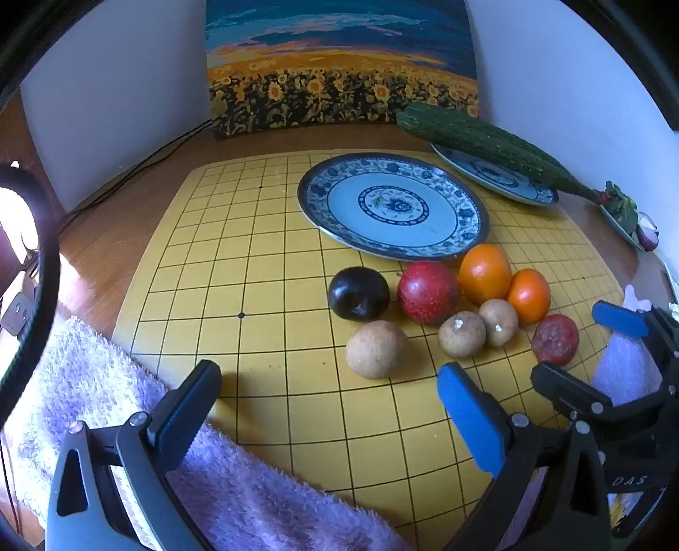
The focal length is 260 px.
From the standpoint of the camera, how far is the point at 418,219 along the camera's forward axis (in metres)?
0.178

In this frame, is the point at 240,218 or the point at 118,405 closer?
the point at 118,405

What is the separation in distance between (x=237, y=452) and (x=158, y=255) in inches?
5.97

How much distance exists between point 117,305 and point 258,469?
0.484 ft

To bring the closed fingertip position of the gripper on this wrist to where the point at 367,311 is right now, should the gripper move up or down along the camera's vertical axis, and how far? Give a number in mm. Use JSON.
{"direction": "up", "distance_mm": 25}

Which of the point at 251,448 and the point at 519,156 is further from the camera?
the point at 519,156

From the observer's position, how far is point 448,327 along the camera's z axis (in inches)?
4.25

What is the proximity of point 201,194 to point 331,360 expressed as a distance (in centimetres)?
20.1

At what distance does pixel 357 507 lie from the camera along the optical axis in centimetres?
7.3

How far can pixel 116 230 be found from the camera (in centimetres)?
19.8

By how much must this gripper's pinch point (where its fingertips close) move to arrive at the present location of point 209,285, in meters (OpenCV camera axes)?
(-0.073, -0.037, 0.016)

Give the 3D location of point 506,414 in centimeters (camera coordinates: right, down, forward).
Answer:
(5.6, 4.0, 6.1)

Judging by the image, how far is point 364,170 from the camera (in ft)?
0.729

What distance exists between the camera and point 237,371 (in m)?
0.114

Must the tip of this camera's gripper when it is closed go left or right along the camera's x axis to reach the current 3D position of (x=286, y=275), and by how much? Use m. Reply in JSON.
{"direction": "left", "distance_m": 0.024}

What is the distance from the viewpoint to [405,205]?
0.622ft

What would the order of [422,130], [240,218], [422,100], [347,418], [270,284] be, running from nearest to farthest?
[347,418] → [270,284] → [240,218] → [422,130] → [422,100]

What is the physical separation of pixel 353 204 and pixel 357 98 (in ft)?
0.931

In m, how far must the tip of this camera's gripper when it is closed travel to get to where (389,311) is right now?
0.040

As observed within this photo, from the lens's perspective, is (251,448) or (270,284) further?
(270,284)

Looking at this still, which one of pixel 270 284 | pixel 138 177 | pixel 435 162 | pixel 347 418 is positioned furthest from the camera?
pixel 138 177

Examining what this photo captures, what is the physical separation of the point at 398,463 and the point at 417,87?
1.648ft

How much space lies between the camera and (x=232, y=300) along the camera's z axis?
140mm

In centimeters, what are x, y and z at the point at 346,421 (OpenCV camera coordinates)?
(0.8, 5.6, 10.1)

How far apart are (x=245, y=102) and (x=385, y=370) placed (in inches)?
16.05

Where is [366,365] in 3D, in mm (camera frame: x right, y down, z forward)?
(15, 30, 99)

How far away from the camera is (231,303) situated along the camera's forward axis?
0.456ft
